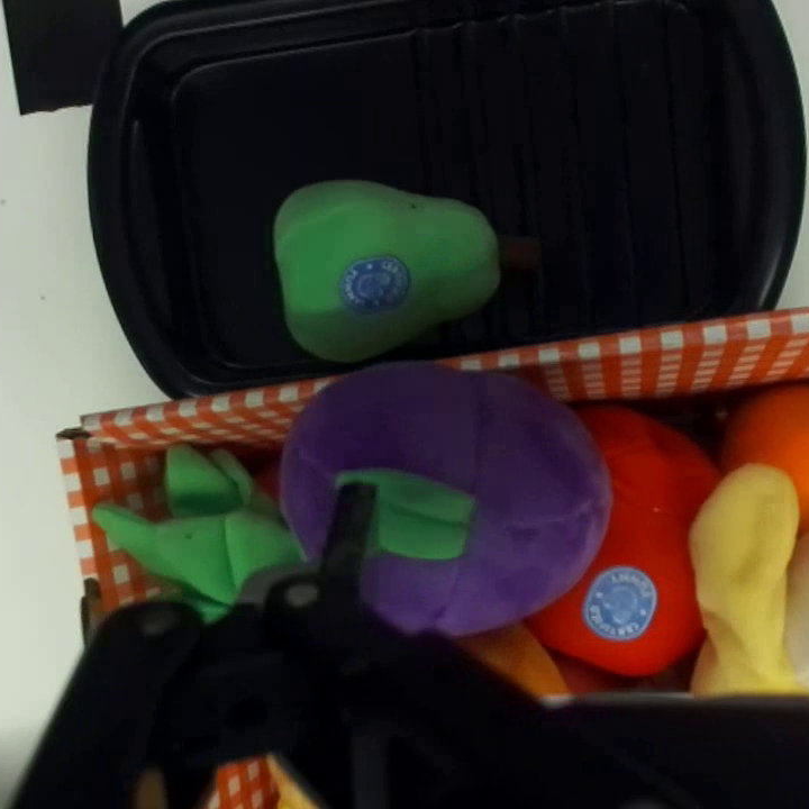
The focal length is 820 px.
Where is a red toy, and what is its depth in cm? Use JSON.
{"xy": [626, 625], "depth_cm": 23.5}
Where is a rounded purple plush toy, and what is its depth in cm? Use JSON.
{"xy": [475, 453], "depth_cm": 18.7}
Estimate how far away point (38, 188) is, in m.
0.343
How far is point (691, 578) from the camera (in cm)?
23.5
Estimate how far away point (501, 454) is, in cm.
18.9
